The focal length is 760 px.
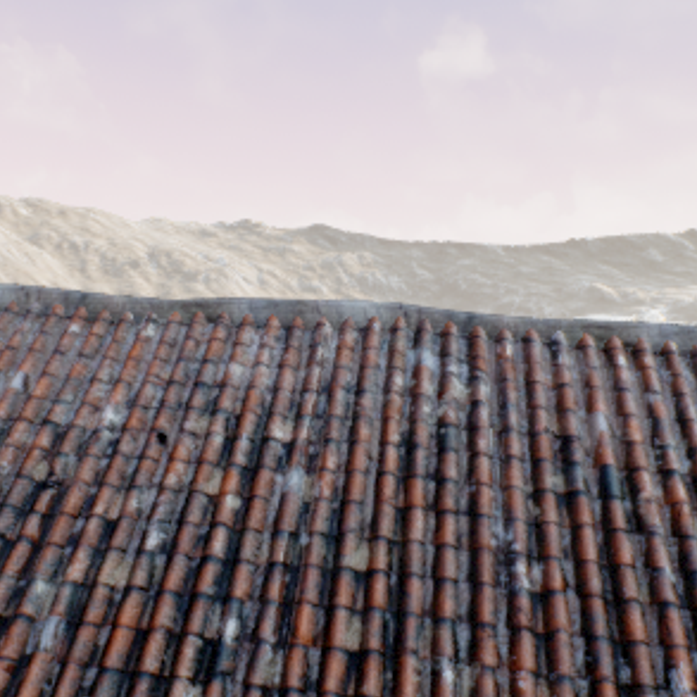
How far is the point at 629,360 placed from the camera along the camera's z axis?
210 inches

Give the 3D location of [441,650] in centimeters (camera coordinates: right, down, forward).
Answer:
(45, 151, 384)

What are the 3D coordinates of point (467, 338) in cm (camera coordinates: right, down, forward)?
(84, -6, 549)

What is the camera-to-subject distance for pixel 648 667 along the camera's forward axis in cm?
379

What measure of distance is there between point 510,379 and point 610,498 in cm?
103

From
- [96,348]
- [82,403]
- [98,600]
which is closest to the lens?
[98,600]

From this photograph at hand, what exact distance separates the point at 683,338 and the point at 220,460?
3.29 m

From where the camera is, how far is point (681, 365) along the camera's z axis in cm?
531

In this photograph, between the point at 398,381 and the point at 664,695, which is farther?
the point at 398,381

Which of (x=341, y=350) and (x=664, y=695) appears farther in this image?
(x=341, y=350)

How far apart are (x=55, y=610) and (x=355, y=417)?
2.08 meters

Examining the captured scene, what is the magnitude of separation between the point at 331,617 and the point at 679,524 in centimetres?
202

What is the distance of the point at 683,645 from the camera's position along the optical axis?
3873mm

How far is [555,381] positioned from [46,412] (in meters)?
3.44

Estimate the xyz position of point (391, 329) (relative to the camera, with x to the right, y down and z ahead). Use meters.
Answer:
(0.30, -0.13, 5.53)

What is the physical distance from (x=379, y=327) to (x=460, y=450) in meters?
1.18

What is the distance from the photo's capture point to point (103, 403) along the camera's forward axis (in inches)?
202

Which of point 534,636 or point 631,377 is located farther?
point 631,377

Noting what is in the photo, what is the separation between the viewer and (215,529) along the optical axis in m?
4.35

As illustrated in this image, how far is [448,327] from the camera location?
5.50m

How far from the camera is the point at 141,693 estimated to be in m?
3.70

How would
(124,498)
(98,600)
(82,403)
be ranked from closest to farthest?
(98,600) → (124,498) → (82,403)

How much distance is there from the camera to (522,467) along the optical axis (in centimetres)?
469
